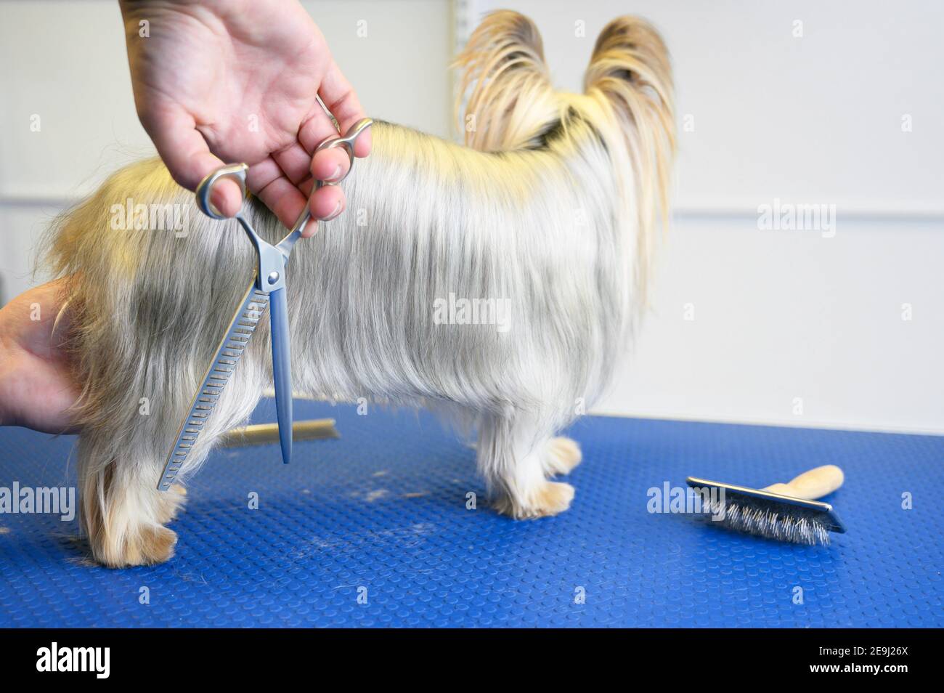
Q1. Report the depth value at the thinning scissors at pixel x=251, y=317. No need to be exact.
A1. 563 millimetres

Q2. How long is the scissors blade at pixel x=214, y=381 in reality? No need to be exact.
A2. 103 millimetres

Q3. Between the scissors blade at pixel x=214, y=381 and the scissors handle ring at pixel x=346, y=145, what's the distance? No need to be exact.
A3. 120 millimetres

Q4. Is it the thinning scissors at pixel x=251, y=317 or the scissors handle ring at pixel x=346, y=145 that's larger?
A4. The thinning scissors

